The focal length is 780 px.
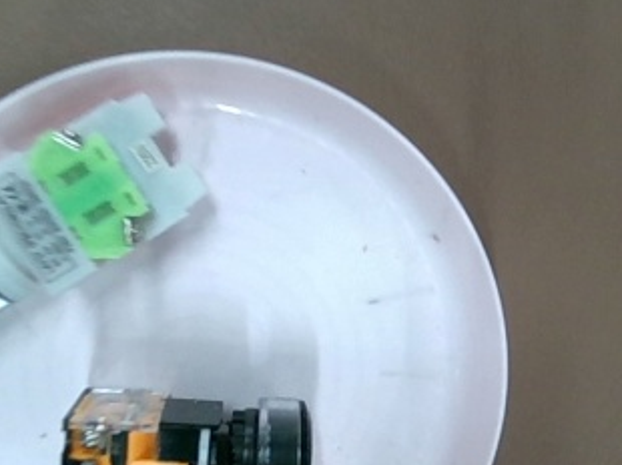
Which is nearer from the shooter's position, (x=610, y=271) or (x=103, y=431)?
(x=103, y=431)

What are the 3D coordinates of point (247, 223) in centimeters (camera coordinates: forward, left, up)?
(23.4, 1.9, 0.3)

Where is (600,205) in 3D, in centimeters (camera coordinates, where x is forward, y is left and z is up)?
(24.7, -9.3, 0.9)

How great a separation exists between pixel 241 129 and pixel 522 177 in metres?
0.089

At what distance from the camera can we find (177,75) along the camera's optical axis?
21.7 centimetres

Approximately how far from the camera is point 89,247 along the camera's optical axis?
0.664 ft

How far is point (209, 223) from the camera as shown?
9.17 inches

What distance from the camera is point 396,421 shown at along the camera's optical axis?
9.58 inches

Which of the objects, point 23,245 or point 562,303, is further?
point 562,303

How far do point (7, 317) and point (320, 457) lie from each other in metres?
0.103

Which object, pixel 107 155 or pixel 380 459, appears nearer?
pixel 107 155

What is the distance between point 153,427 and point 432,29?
5.60 inches

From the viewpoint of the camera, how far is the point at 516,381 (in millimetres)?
247

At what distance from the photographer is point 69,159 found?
0.201 meters

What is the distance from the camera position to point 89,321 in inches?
9.13

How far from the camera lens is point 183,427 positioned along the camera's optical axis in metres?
0.205

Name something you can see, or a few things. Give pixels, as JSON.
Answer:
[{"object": "clear-and-green component", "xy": [55, 223]}]

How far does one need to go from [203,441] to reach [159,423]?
1.3 centimetres
